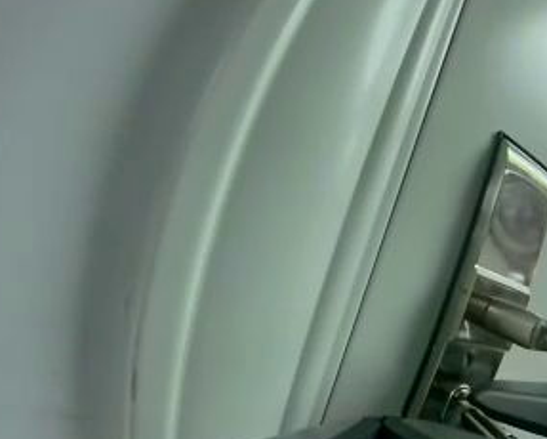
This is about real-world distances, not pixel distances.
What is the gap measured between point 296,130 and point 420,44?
104 mm

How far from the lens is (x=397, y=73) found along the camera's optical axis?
0.15 m

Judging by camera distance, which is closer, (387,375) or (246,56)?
(246,56)

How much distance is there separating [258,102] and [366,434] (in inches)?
5.55

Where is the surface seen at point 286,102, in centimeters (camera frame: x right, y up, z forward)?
(0.4, 5.5, 13.7)

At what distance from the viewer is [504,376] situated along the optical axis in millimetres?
163

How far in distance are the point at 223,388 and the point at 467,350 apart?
15.8 centimetres

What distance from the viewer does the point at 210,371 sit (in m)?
0.14

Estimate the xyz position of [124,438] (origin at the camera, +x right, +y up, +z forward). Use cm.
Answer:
(-9.0, -11.0, 13.1)

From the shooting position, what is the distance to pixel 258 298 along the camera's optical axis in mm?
141

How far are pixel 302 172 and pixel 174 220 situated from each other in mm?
62

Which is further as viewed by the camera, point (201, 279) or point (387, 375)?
point (387, 375)

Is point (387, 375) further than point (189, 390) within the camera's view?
Yes

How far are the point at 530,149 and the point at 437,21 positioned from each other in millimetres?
119

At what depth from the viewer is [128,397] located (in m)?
0.13

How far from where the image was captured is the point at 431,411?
149mm

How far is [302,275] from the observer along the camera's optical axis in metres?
0.15

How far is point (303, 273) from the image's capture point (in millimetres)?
147

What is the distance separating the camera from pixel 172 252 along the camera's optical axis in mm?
131

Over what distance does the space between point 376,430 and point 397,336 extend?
3.68 inches

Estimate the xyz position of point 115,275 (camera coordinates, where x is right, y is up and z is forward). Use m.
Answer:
(-0.078, -0.024, 0.140)
